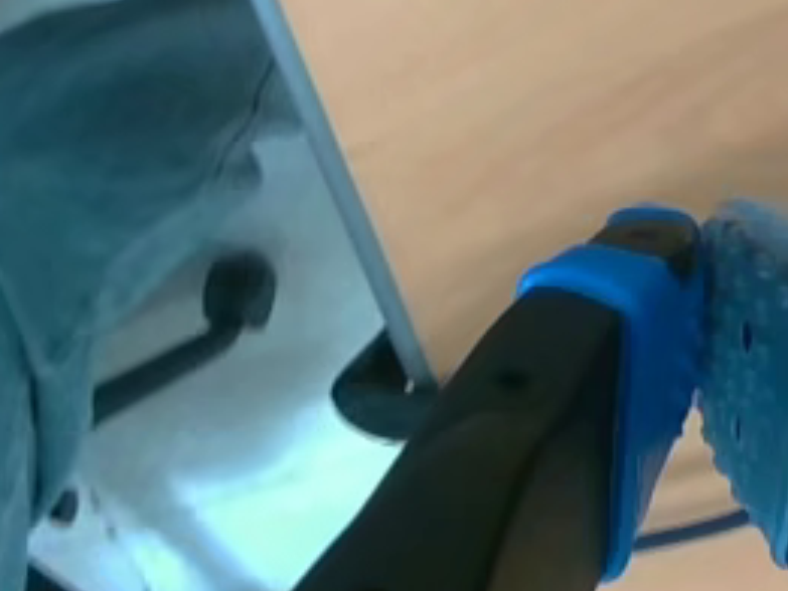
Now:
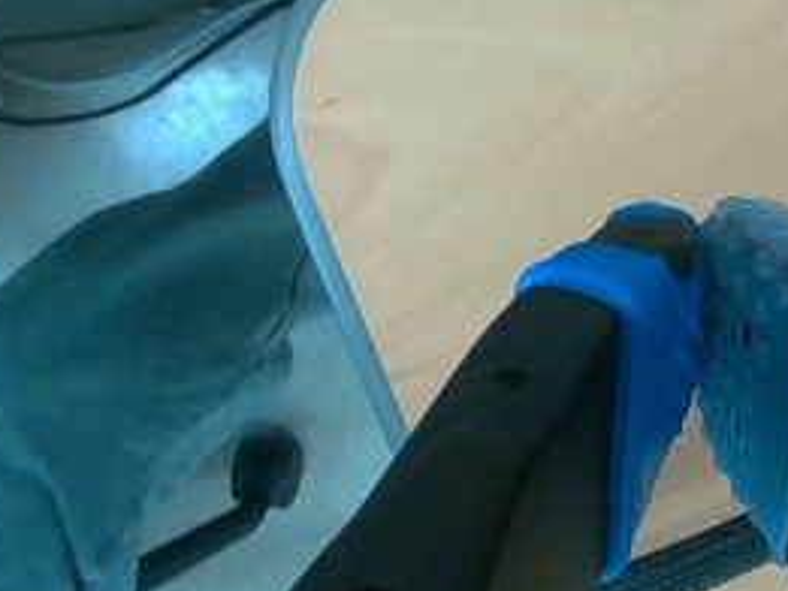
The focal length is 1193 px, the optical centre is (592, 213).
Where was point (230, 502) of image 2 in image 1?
[203, 323]
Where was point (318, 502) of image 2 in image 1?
[293, 326]
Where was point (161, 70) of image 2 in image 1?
out of view
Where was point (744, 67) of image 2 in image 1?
out of view
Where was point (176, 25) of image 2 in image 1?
out of view
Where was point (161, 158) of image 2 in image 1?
out of view
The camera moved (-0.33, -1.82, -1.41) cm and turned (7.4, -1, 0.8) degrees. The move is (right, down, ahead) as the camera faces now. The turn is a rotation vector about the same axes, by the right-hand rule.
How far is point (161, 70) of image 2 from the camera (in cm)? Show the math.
In image 1: out of view, so can't triangulate
Estimated depth ≈ 107.0 cm
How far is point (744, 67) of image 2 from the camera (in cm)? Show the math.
In image 1: out of view, so can't triangulate
Estimated depth ≈ 30.0 cm
